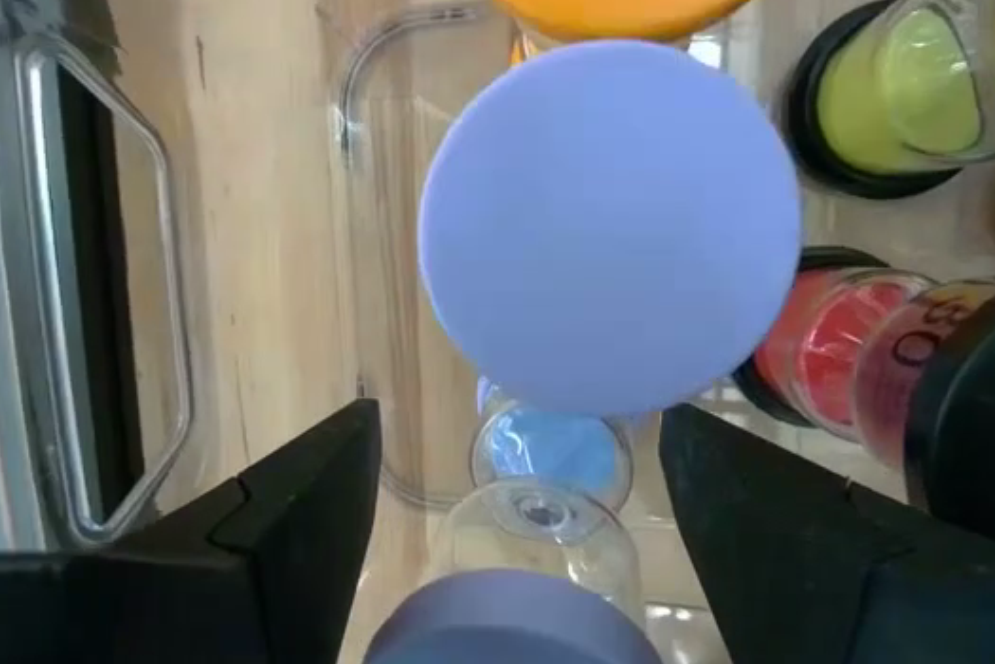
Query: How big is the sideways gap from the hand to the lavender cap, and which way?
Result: Right by 0.6 centimetres.
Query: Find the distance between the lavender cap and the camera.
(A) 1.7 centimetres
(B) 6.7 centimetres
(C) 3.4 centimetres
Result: (B) 6.7 centimetres
